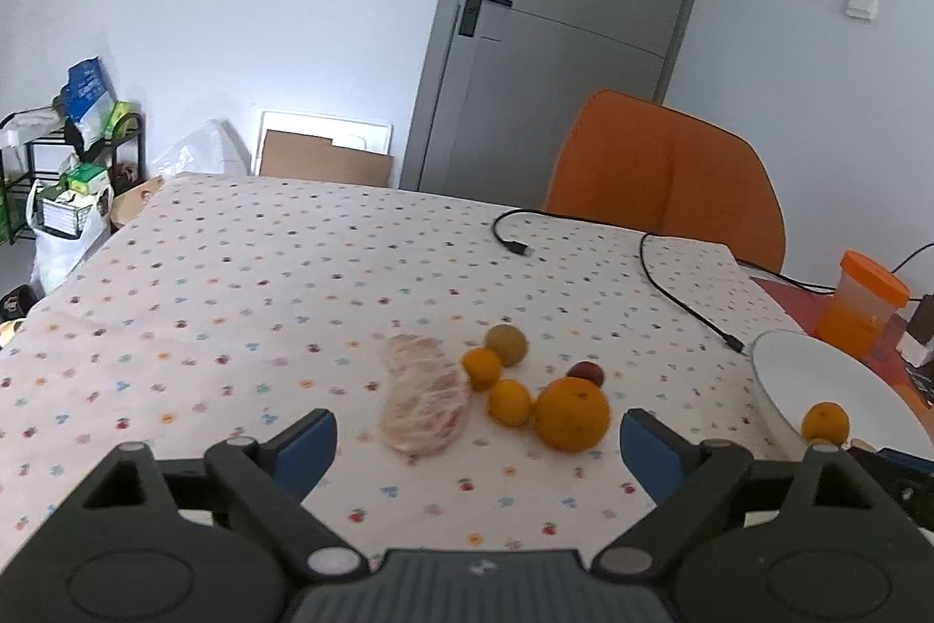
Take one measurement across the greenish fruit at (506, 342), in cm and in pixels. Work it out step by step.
Physical size ≈ 2.7 cm
Opposite edges: (491, 328), (523, 358)
Apparent size = √((523 − 491)² + (358 − 328)²) = 44 px
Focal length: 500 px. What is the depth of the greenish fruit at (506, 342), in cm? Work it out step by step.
Depth = focal length × physical size ÷ apparent size = 500 × 2.7 ÷ 44 = 30.7 cm
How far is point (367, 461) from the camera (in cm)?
22.3
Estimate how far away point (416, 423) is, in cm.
23.4
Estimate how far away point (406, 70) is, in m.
1.498
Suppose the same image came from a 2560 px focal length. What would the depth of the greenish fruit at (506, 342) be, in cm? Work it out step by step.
Depth = focal length × physical size ÷ apparent size = 2560 × 2.7 ÷ 44 = 157.1 cm
